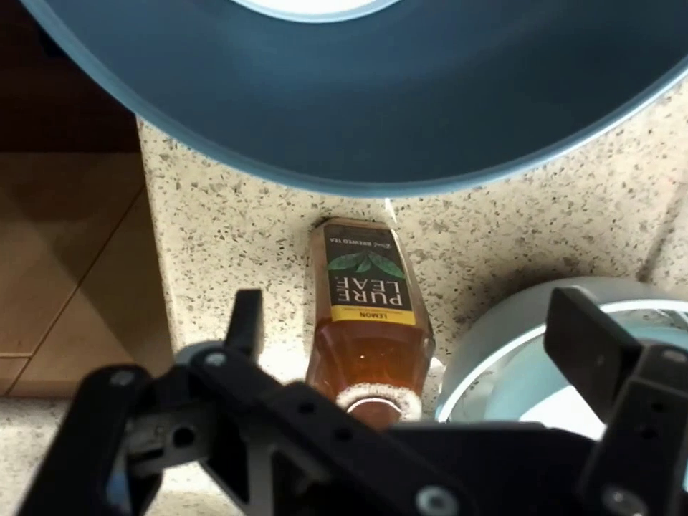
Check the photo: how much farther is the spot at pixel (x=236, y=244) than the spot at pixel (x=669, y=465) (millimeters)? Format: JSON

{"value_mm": 291}

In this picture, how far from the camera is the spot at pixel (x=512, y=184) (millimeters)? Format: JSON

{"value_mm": 362}

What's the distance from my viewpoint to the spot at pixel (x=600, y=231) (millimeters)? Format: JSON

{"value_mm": 385}

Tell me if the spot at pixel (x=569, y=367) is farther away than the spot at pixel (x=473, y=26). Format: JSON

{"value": false}

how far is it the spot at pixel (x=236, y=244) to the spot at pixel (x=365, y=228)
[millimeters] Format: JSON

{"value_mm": 94}

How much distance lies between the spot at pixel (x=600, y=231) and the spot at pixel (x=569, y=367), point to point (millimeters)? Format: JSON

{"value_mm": 264}

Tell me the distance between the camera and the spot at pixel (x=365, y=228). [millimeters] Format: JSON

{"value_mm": 350}

